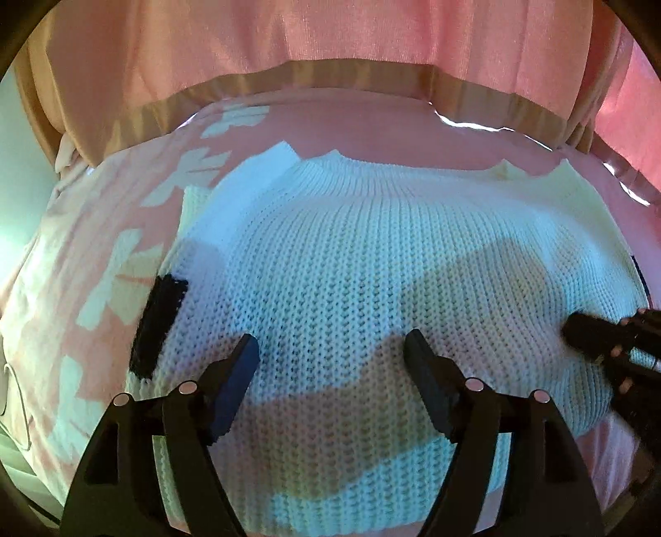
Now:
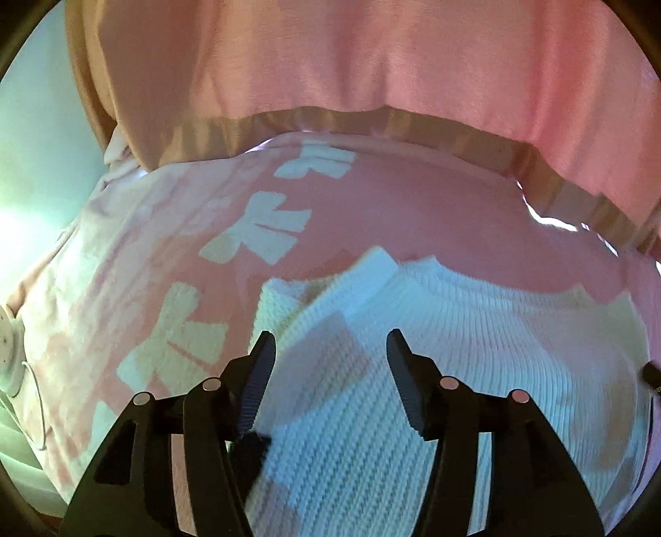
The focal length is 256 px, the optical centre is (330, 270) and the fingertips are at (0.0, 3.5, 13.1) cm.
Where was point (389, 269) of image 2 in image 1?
[291, 162]
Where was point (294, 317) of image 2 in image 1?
[205, 199]
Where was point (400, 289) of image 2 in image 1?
[302, 172]
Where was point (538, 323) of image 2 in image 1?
[458, 187]
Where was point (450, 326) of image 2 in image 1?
[355, 191]
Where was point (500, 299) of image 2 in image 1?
[410, 173]
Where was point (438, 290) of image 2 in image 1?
[340, 169]
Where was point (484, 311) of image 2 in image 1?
[392, 180]
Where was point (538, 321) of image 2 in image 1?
[458, 186]
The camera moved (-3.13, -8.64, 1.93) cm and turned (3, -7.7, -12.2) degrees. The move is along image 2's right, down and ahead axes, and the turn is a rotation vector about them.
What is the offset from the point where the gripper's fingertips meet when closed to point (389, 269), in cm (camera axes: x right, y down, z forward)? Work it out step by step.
Same point in image 1: (291, 162)
Lens distortion: too large to triangulate
Estimated depth ≈ 19.5 cm
Right of the camera = (x − centre x) × depth ÷ focal length = (389 − 330) × 19.5 ÷ 256 = 4.5 cm
Down from the camera = (y − centre y) × depth ÷ focal length = (269 − 270) × 19.5 ÷ 256 = -0.1 cm
From the fingertips = (right, down, depth) − fingertips = (4.5, -0.1, 19.5) − (0.0, 3.5, 13.1) = (4.5, -3.6, 6.4) cm
Between the fingers? no
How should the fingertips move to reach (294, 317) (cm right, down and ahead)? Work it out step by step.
Same point in image 1: (205, 199)
Lens distortion: too large to triangulate
Estimated depth ≈ 15.9 cm
Right of the camera = (x − centre x) × depth ÷ focal length = (294 − 330) × 15.9 ÷ 256 = -2.2 cm
Down from the camera = (y − centre y) × depth ÷ focal length = (317 − 270) × 15.9 ÷ 256 = 2.9 cm
From the fingertips = (right, down, depth) − fingertips = (-2.2, 2.9, 15.9) − (0.0, 3.5, 13.1) = (-2.2, -0.6, 2.8) cm
Between the fingers? no
